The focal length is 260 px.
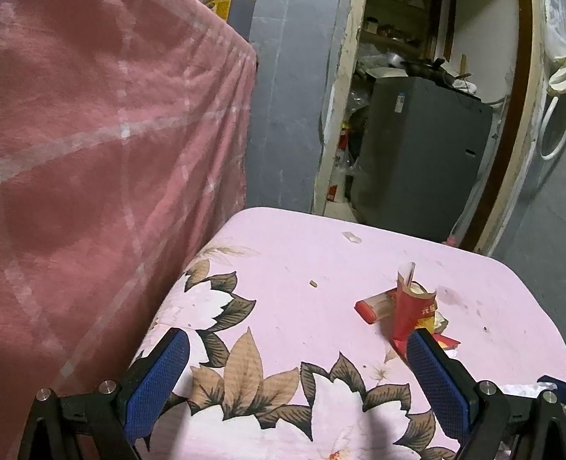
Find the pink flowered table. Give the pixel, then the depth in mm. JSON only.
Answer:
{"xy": [294, 267], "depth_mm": 244}

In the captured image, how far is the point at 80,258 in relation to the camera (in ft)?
0.375

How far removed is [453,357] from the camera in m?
0.161

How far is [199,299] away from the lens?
0.187 metres

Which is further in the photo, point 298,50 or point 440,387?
point 298,50

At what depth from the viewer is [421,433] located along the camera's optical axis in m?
0.105

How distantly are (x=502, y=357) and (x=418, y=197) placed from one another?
1104 mm

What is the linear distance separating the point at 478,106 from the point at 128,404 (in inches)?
56.60

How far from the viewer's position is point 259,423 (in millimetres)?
111

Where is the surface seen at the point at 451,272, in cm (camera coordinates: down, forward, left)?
(4.8, 27.7, -21.0)

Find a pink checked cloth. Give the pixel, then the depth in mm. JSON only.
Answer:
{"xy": [80, 159], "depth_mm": 106}

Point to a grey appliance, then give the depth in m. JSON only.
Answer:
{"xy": [418, 159], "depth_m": 1.043}

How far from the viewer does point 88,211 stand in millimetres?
120

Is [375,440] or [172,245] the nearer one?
[375,440]

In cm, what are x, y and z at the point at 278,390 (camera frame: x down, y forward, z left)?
(9.2, 13.2, 0.4)

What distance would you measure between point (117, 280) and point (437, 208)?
4.393 ft

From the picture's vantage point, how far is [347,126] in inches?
63.51

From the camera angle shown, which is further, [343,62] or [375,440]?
[343,62]

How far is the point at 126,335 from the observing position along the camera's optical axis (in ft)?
0.513

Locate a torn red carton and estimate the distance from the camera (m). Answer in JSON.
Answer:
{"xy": [412, 310], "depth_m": 0.154}

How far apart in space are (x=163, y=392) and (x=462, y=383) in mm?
104
